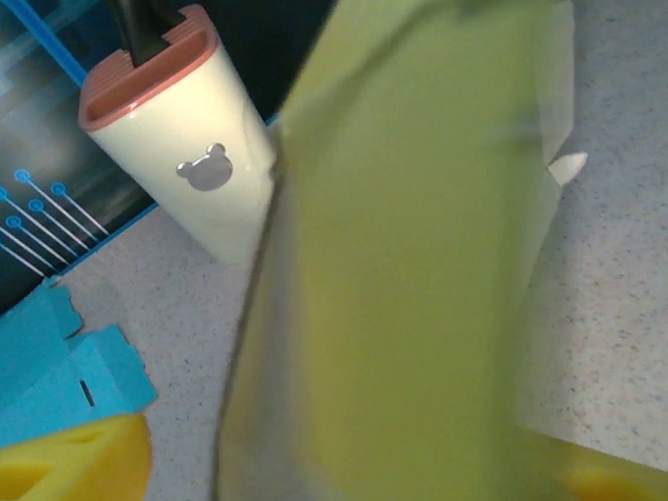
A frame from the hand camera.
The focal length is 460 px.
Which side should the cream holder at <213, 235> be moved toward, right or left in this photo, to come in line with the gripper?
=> right
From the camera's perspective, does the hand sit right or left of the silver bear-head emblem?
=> right
